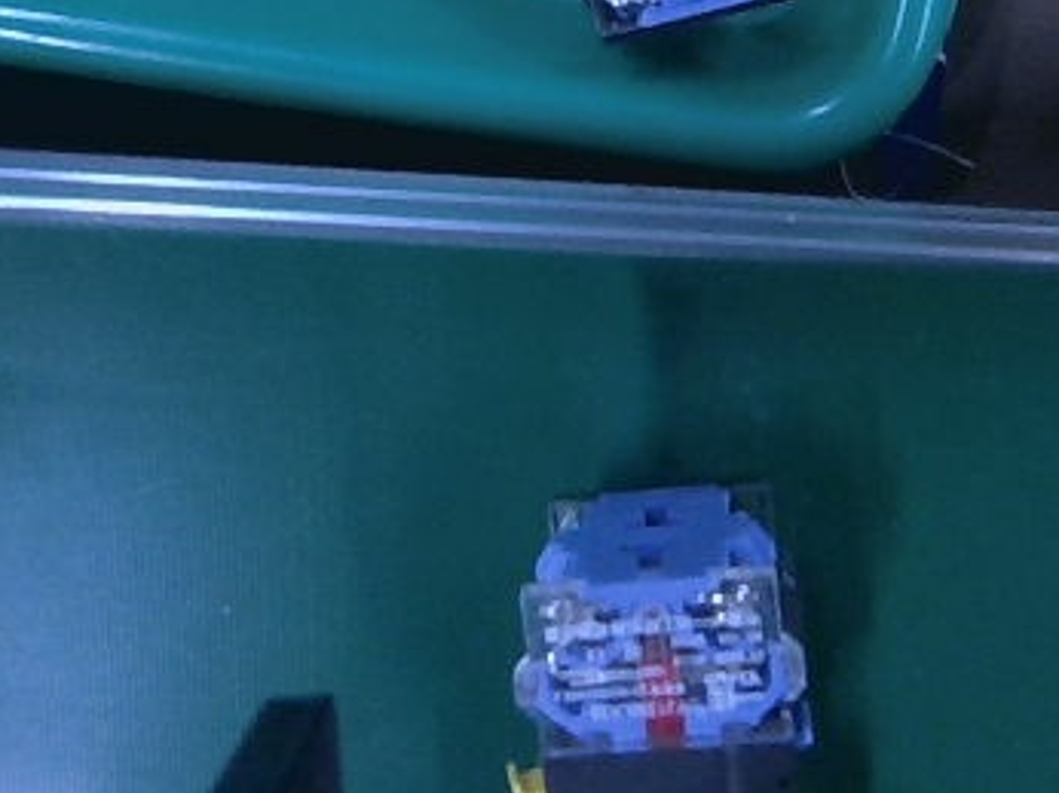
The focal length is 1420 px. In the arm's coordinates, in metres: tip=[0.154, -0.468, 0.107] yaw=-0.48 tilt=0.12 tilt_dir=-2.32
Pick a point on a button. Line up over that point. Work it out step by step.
Button: at (665, 650)
Where the gripper would land: (756, 620)
Offset right in the image ≈ -0.012 m
Offset up in the image ≈ -0.004 m
Image right, in the arm's axes = (cos(yaw), sin(yaw)) = (cos(-0.48), sin(-0.48)) = (0.887, -0.462)
Image up, in the arm's axes = (-sin(yaw), cos(yaw)) = (0.462, 0.887)
Move = offset right × image right + offset up × image up = -0.012 × (0.887, -0.462) + (-0.004) × (0.462, 0.887) = (-0.012, 0.002) m
Target = tip + move = (0.154, -0.468) + (-0.012, 0.002) = (0.142, -0.466) m
Distance to move = √((-0.012)² + 0.002²) = 0.012 m
Lined up to begin with (within 0.02 m)? 0.012 < 0.02, so yes
